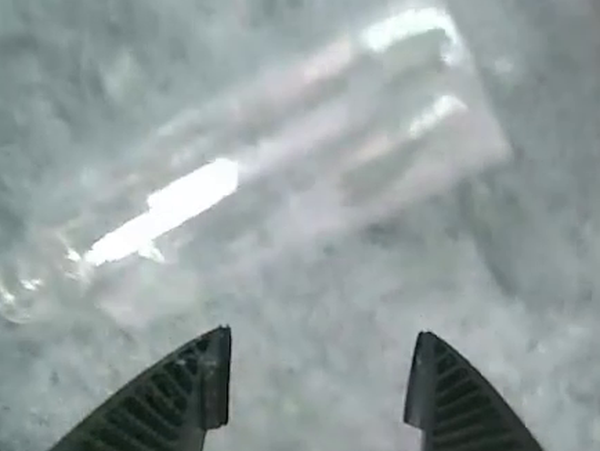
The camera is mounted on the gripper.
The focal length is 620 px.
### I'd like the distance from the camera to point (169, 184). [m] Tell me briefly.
Point (169, 184) sits 0.154 m from the camera.

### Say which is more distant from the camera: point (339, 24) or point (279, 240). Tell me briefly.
Of point (339, 24) and point (279, 240), the one farther from the camera is point (279, 240).

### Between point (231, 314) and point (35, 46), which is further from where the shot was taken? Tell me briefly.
Of point (35, 46) and point (231, 314), the one sitting further away is point (231, 314).

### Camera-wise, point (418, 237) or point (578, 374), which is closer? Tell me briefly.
In the depth comparison of point (418, 237) and point (578, 374), the closer one is point (418, 237).

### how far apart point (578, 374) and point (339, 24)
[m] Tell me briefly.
The real-world distance between point (578, 374) and point (339, 24) is approximately 0.128 m.

